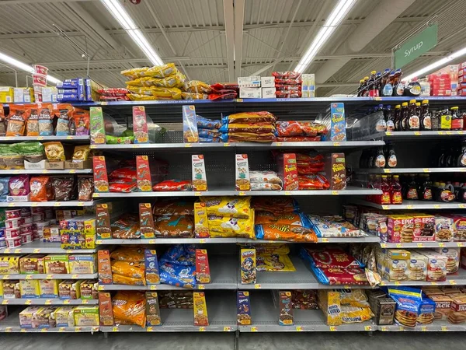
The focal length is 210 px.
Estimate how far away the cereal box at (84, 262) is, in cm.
212.3
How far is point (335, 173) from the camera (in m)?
2.006
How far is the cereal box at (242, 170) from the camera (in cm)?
197.6
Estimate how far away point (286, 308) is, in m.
2.072
